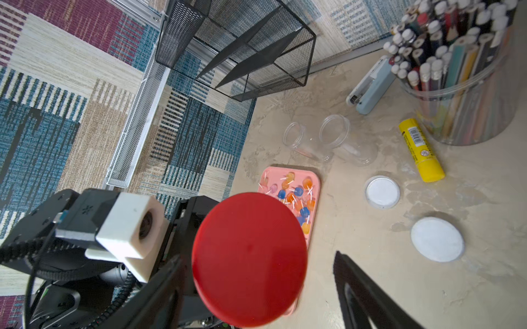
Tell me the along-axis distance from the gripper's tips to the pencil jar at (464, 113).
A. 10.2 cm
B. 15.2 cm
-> B.
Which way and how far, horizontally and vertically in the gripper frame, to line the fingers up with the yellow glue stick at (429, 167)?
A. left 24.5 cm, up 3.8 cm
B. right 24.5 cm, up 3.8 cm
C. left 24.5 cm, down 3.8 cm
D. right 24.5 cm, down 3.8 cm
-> D.
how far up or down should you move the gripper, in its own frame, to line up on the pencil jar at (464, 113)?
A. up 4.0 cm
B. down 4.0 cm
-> A.
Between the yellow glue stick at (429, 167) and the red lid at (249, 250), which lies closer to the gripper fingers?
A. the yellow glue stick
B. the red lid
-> B.
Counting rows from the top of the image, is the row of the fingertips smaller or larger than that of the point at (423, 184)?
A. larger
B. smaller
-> A.
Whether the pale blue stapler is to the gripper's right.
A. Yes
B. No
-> A.
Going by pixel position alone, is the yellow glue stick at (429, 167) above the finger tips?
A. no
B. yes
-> B.
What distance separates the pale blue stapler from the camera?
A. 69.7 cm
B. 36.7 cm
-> B.
